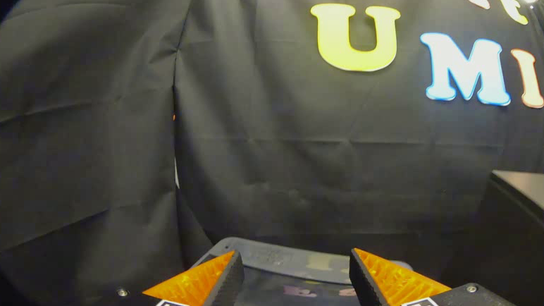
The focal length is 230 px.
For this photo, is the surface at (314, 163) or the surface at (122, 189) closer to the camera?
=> The surface at (122, 189)
